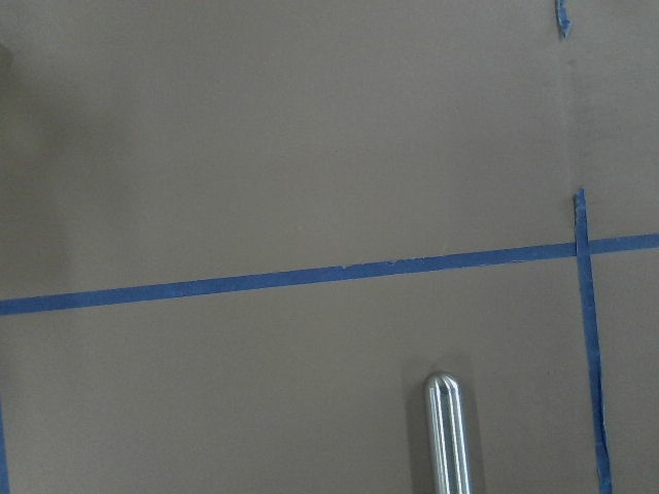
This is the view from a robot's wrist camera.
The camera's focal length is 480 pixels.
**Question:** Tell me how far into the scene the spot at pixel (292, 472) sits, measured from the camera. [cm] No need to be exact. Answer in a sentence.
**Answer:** The camera is separated from the spot at pixel (292, 472) by 32 cm.

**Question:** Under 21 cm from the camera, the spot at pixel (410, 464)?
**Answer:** no

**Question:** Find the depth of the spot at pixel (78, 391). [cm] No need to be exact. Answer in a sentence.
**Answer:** The camera is separated from the spot at pixel (78, 391) by 31 cm.

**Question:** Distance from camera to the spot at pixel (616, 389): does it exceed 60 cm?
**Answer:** no

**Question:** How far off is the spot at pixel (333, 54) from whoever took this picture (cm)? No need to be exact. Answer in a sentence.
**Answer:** The z-distance from the camera to the spot at pixel (333, 54) is 32 cm.

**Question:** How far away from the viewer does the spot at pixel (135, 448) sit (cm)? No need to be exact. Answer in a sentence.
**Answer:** The z-distance from the camera to the spot at pixel (135, 448) is 31 cm.

